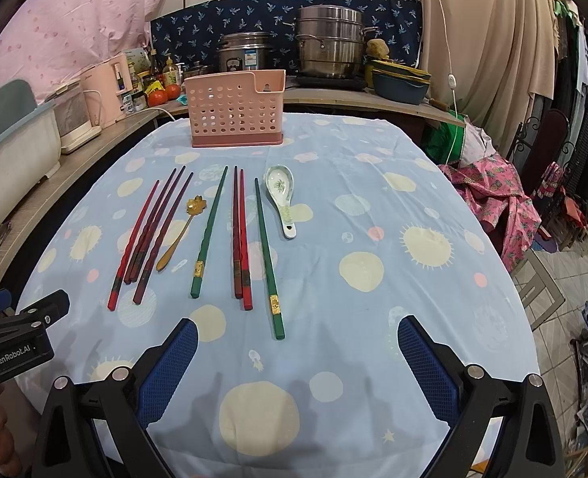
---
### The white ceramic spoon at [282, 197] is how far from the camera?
318 mm

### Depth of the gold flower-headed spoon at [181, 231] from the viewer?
277 mm

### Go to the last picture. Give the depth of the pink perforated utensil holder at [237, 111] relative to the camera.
408 mm

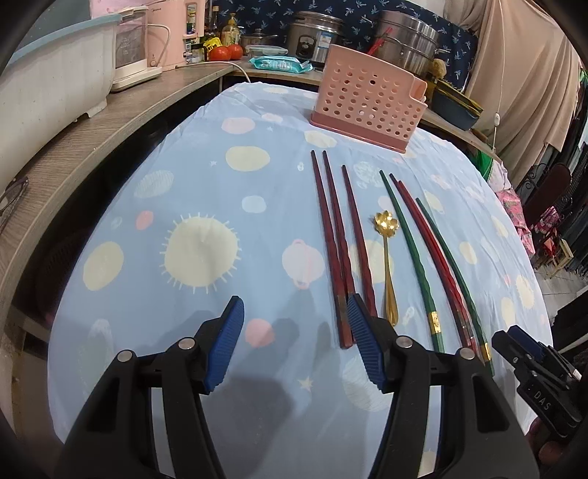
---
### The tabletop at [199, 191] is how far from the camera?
206 mm

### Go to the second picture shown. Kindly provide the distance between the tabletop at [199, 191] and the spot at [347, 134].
262 mm

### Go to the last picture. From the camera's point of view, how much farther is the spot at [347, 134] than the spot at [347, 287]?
174 mm

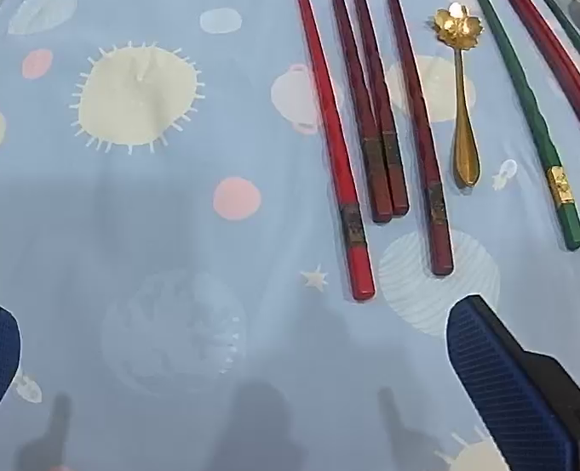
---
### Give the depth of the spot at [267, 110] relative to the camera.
238 mm

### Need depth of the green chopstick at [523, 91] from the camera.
244 mm

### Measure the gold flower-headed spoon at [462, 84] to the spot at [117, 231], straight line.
182 mm

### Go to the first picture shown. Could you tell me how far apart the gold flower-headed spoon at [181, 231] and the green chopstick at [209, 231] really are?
40 mm

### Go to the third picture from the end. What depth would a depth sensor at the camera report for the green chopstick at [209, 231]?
270 mm

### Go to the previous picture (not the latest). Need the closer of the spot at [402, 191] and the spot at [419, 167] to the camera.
the spot at [402, 191]

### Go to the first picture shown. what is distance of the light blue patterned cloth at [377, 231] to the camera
276 mm

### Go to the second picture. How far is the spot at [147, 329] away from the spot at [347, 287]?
152 mm

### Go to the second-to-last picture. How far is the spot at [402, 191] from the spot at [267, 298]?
222 mm

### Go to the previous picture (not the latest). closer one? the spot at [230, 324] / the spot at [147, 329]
the spot at [230, 324]

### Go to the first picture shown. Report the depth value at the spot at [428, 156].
916 mm

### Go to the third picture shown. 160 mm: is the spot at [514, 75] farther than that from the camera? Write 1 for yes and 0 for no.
1

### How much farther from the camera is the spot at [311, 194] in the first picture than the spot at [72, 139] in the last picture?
100 mm

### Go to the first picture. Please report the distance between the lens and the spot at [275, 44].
1000 mm

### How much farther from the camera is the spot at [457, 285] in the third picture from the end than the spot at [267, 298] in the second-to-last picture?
64 mm

